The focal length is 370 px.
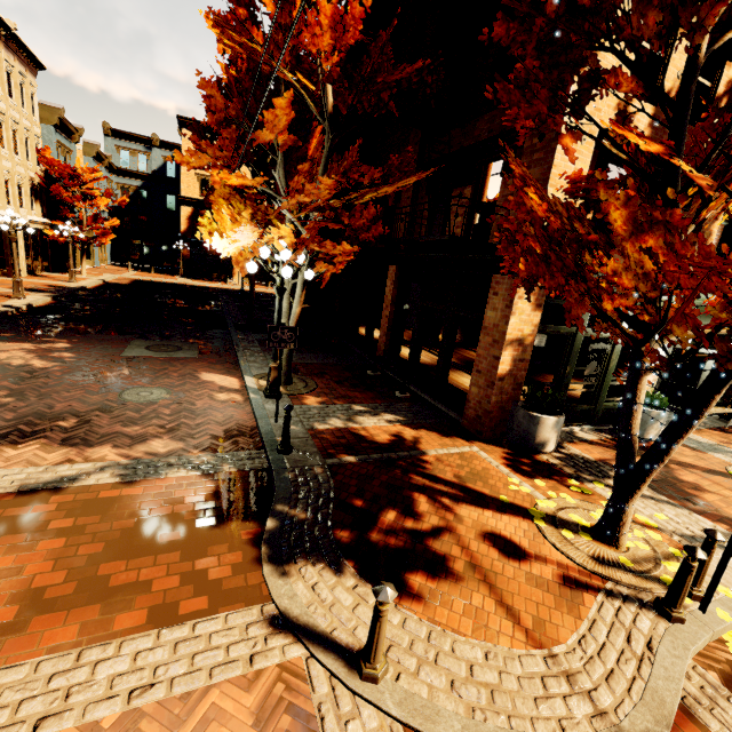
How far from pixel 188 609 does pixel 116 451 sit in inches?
139

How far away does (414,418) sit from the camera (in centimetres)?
872

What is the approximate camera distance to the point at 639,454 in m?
8.45

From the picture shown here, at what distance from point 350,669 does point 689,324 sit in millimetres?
4472

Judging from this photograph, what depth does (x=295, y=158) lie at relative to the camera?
13945 mm

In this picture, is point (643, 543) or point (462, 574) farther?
point (643, 543)

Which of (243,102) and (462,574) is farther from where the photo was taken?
(243,102)

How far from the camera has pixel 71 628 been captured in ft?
10.6

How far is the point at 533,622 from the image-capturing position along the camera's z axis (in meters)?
3.89

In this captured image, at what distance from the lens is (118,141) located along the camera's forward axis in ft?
140

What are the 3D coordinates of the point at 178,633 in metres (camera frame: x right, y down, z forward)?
(-1.69, 2.41, 3.30)

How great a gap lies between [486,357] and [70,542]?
740 cm

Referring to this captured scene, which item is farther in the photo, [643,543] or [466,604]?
[643,543]

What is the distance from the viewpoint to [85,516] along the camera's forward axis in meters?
4.51

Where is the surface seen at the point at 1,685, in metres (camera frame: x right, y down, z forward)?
(-2.74, 2.41, 2.76)

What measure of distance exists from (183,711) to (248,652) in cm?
58

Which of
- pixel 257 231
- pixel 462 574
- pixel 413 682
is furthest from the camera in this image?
pixel 257 231

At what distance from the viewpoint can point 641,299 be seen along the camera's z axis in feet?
13.9

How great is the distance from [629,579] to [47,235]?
3533 cm

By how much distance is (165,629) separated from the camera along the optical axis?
10.9 ft

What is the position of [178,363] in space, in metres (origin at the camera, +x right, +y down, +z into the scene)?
(-5.54, -0.08, 10.84)

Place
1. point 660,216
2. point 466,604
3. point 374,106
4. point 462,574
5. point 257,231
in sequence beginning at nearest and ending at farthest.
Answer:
point 660,216 < point 466,604 < point 462,574 < point 257,231 < point 374,106

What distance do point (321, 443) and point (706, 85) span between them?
37.1 ft
